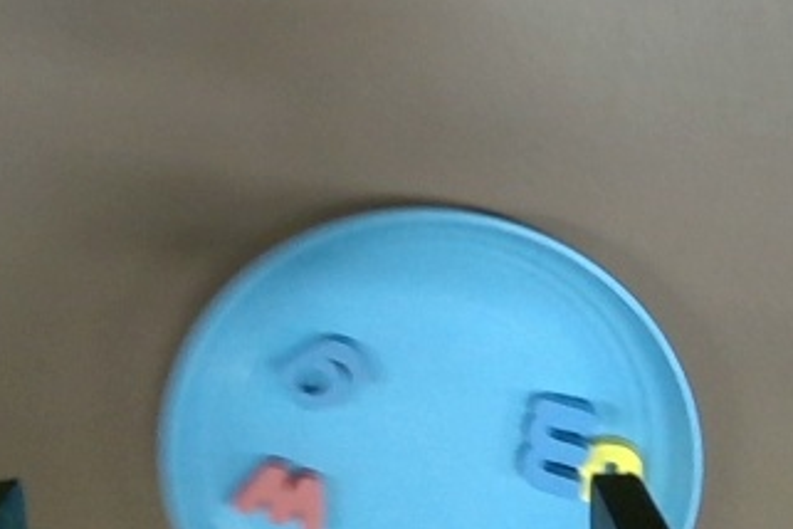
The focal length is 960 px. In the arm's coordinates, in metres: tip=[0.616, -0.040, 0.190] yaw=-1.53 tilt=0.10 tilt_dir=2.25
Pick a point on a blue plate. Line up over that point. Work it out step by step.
Blue plate: pixel (398, 396)
Spot straight below the gripper: (377, 223)
Error right in the picture ≈ 0.006 m
Error up in the picture ≈ -0.074 m
Picture right, in the arm's axes = (cos(yaw), sin(yaw)) = (cos(-1.53), sin(-1.53)) = (0.041, -0.999)
Picture up, in the arm's axes = (-sin(yaw), cos(yaw)) = (0.999, 0.041)
Move = error right · picture right + error up · picture up = 0.006 · (0.041, -0.999) + (-0.074) · (0.999, 0.041) = (-0.074, -0.009) m
New position = tip + move = (0.616, -0.040) + (-0.074, -0.009) = (0.542, -0.049) m
Distance to move = √((-0.074)² + (-0.009)²) = 0.075 m
Lined up already (within 0.02 m)? 0.075 ≥ 0.02, so no
